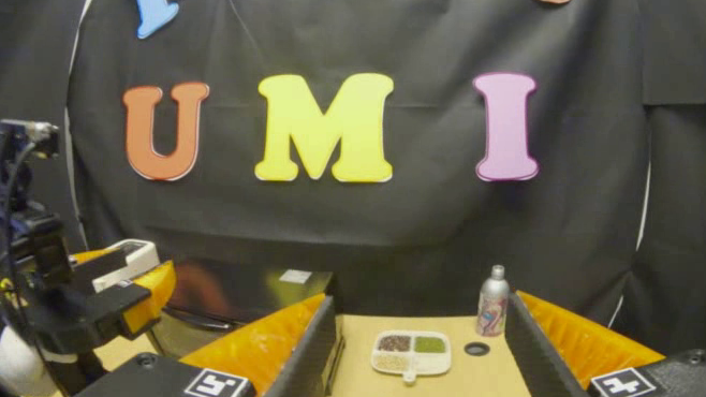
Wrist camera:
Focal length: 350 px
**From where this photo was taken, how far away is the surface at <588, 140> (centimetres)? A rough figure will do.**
74 cm

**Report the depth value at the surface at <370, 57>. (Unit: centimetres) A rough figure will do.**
81 cm

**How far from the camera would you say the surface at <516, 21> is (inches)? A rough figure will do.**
29 in

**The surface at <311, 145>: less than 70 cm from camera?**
No

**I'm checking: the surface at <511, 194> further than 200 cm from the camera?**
No

